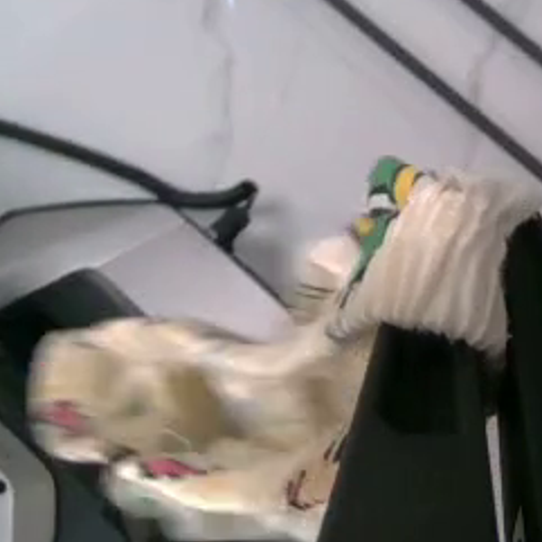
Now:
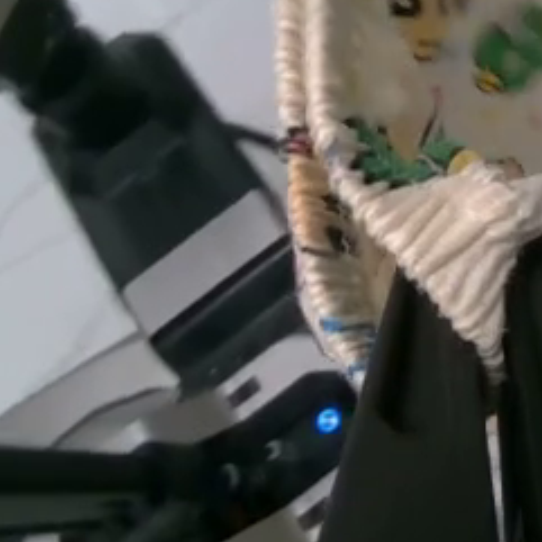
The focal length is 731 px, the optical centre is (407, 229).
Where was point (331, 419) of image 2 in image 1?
out of view
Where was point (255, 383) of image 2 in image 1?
out of view
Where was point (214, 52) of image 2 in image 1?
out of view
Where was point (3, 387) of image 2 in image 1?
out of view
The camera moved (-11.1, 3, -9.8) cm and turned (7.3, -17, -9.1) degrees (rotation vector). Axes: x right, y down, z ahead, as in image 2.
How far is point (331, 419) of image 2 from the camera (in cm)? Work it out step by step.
In image 1: out of view, so can't triangulate
Estimated depth ≈ 54.1 cm
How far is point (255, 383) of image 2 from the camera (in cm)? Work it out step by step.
In image 1: out of view, so can't triangulate
Estimated depth ≈ 55.3 cm
